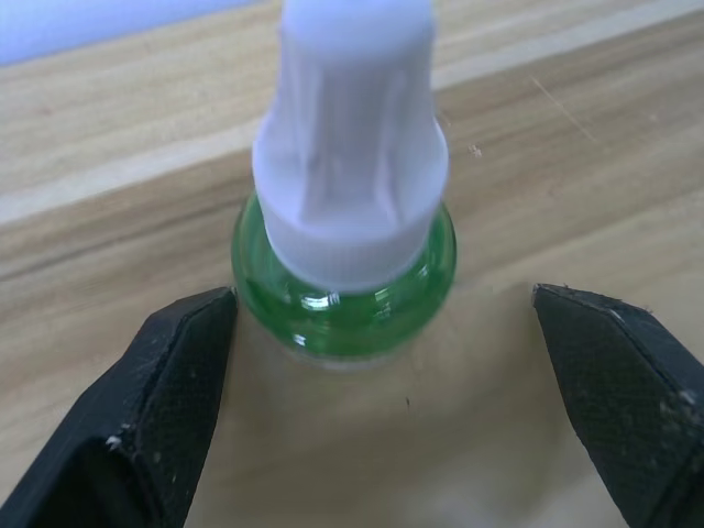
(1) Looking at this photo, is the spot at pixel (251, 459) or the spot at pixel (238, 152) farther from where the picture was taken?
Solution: the spot at pixel (238, 152)
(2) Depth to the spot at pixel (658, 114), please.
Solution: 0.130 m
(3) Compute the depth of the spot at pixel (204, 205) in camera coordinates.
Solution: 0.117 m
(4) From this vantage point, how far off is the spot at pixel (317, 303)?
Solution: 0.078 m
